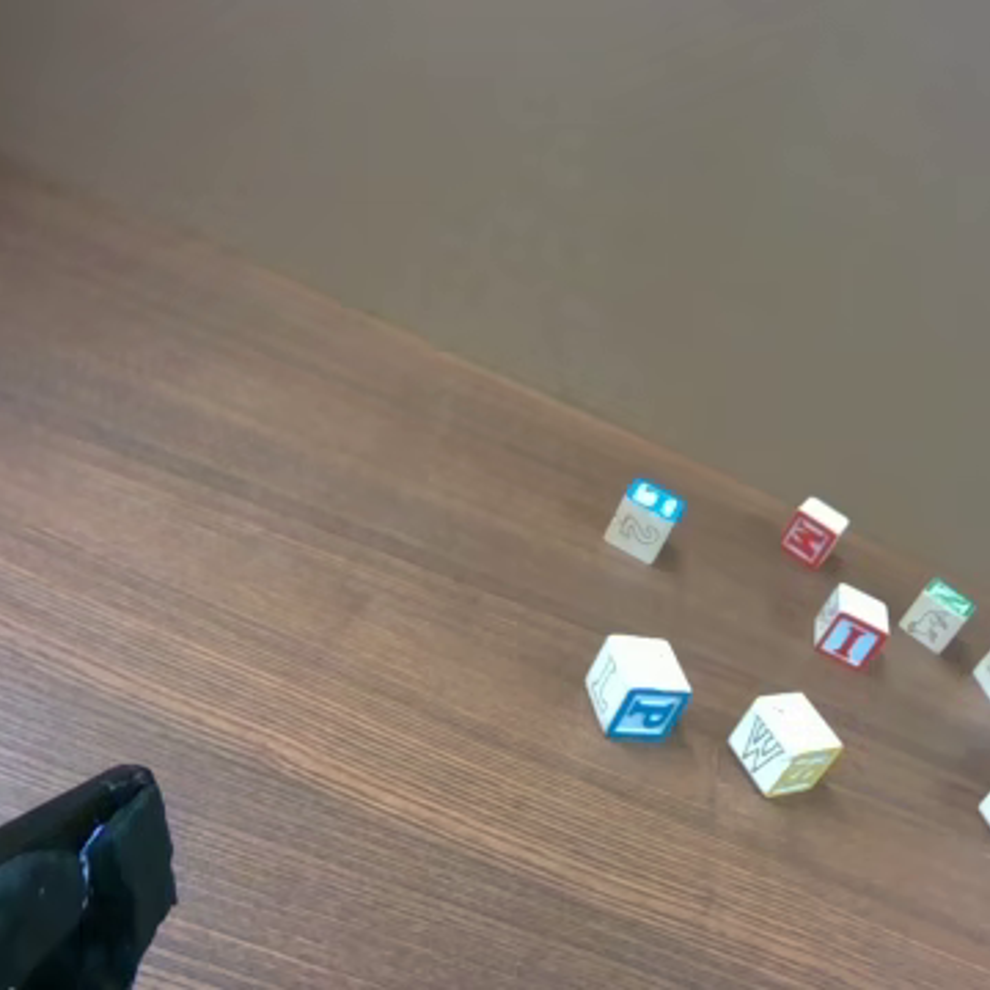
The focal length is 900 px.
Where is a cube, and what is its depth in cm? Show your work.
Position in the image: (785, 743)
Opposite edges: (753, 706), (812, 781)
Size in the image = √((812 - 753)² + (781 - 706)²) = 95 px
True size ≈ 4.1 cm
Distance from the camera = focal length · true size / size in the image = 900 · 4.1 / 95 = 38.8 cm
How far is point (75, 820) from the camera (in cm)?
8.0
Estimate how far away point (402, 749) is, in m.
0.319
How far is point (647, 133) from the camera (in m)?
0.541
